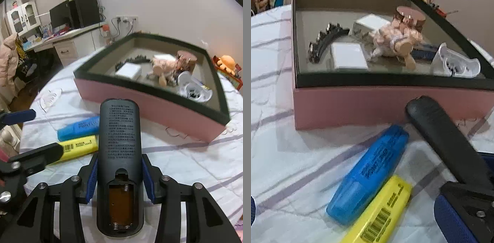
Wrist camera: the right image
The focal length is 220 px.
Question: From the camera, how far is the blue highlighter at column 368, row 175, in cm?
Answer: That's 15.8 centimeters.

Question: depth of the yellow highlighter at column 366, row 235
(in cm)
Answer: The depth is 12.7 centimeters.

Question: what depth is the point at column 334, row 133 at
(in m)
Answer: Estimated at 0.190 meters.

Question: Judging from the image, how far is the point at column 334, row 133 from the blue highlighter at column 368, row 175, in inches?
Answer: It comes to 2.1 inches.

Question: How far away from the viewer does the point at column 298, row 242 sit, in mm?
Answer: Approximately 122 millimeters.

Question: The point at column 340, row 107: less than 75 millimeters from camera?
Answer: No

